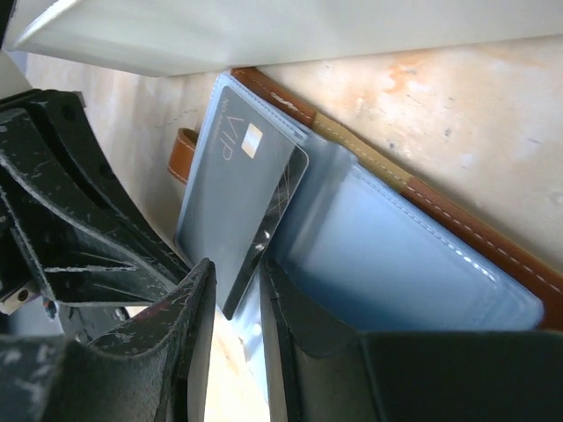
> The tray at (315, 35) right or left of gripper?
right
> Answer down or up: on screen, which way is the tray at (315, 35) from the VIP-marked card at (238, 198)?
up
